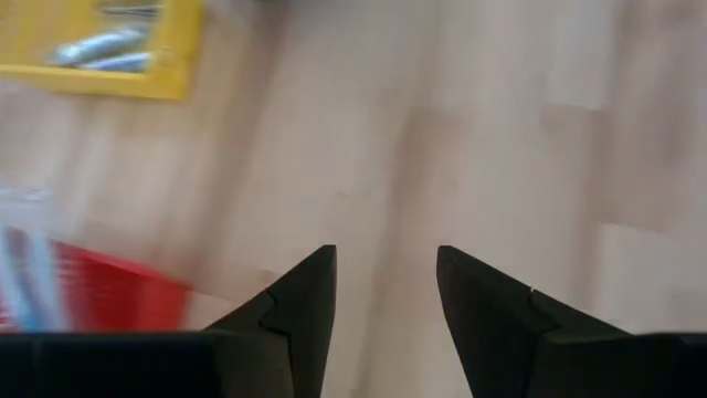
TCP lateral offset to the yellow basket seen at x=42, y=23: Left by 10.4 inches
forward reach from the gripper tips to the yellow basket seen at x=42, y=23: 8.7 inches
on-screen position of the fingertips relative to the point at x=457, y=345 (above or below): Above
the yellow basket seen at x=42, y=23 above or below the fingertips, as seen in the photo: Above
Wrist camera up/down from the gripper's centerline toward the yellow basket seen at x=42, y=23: Up
